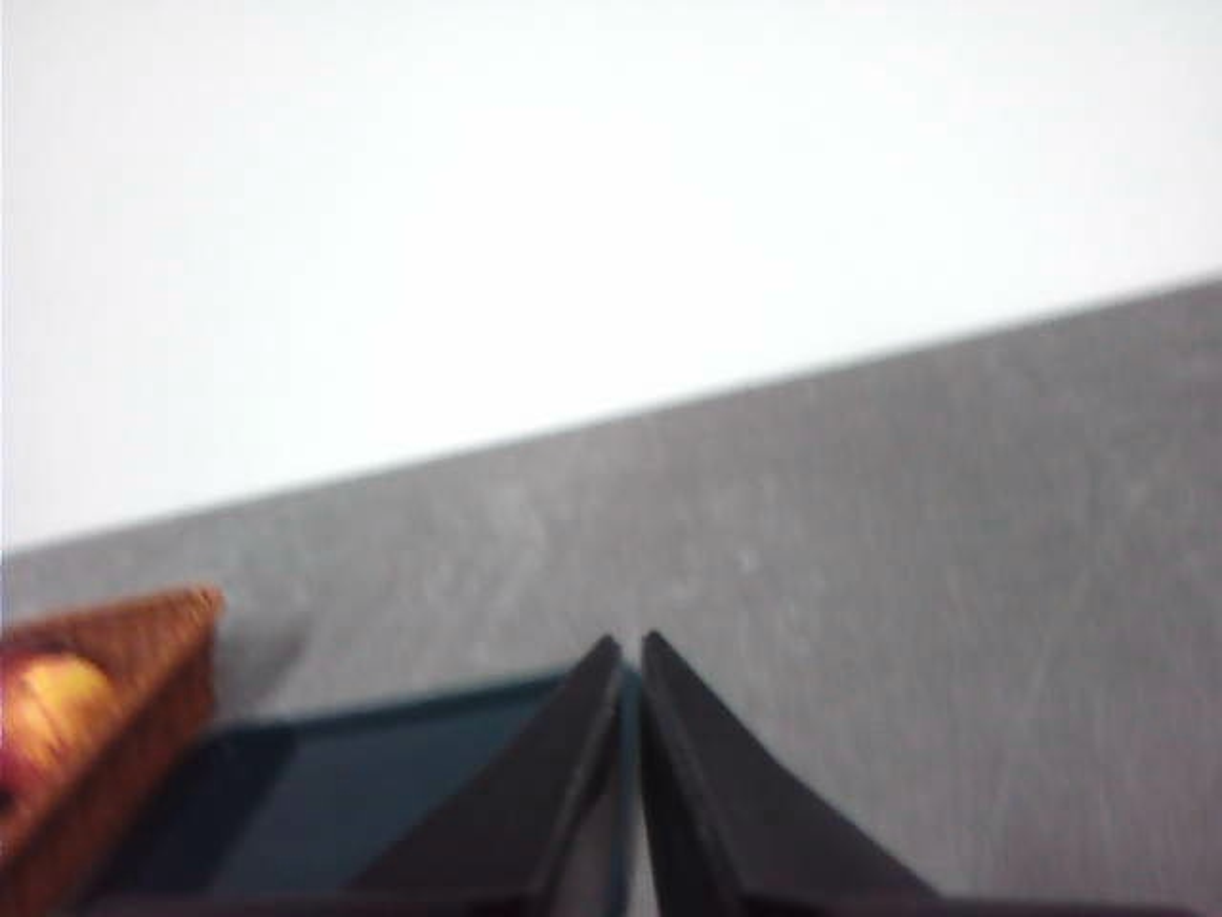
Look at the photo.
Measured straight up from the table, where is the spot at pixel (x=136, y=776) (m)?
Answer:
0.018m
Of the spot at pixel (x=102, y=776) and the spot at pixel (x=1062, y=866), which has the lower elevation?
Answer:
the spot at pixel (x=1062, y=866)
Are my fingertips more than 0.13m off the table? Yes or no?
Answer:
yes
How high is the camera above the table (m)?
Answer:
0.276m
